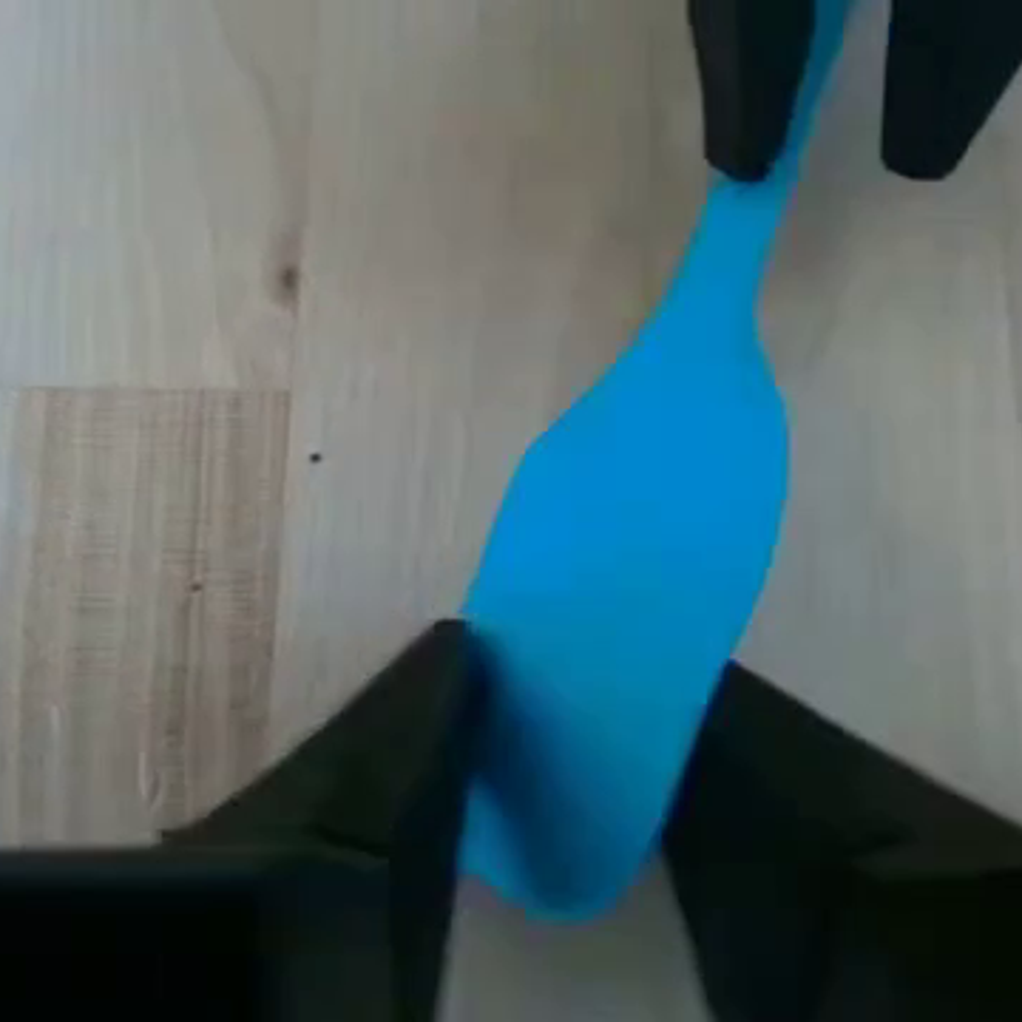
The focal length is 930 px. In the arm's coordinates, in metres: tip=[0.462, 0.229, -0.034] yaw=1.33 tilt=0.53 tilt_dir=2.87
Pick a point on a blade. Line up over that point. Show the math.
Blade: at (600, 713)
Going straight down, the gripper lands at: (565, 661)
Error right in the picture ~ 0.000 m
Error up in the picture ~ -0.004 m
Picture right, in the arm's axes = (cos(yaw), sin(yaw)) = (cos(1.33), sin(1.33)) = (0.238, 0.971)
Picture up, in the arm's axes = (-sin(yaw), cos(yaw)) = (-0.971, 0.238)
Move = error right * picture right + error up * picture up = 0.000 * (0.238, 0.971) + (-0.004) * (-0.971, 0.238) = (0.004, -0.001) m
Goal = tip + move = (0.462, 0.229) + (0.004, -0.001) = (0.466, 0.228) m
Length of the move = sqrt(0.004**2 + (-0.001)**2) = 0.004 m
Lined up before moving (within 0.02 m)? 0.004 < 0.02, so yes
